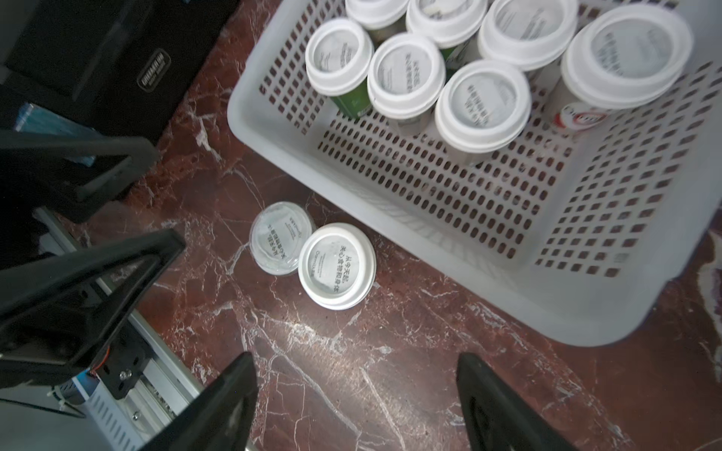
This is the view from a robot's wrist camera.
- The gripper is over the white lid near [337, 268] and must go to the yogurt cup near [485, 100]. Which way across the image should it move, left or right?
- right
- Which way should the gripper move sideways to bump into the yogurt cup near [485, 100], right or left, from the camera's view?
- right
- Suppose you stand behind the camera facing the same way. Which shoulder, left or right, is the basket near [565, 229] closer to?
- right
